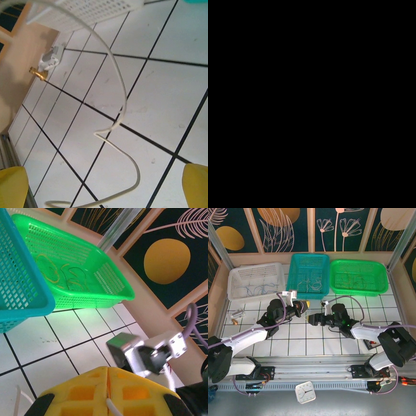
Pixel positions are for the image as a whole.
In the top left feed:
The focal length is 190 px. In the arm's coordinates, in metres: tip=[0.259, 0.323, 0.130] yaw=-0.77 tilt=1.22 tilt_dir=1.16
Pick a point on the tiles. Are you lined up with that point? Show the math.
Tiles: at (171, 99)
Spot straight below the gripper: (197, 200)
Offset right in the picture ≈ 0.003 m
Offset up in the picture ≈ 0.105 m
Picture right, in the arm's axes = (cos(yaw), sin(yaw)) = (cos(-0.77), sin(-0.77)) = (0.718, -0.696)
Picture up, in the arm's axes = (-sin(yaw), cos(yaw)) = (0.696, 0.718)
Move = offset right × picture right + offset up × picture up = 0.003 × (0.718, -0.696) + 0.105 × (0.696, 0.718) = (0.075, 0.073) m
New position = tip + move = (0.259, 0.323) + (0.075, 0.073) = (0.334, 0.396) m
Length of the move = √(0.075² + 0.073²) = 0.105 m
Lined up (within 0.02 m)? 0.105 ≥ 0.02, so no
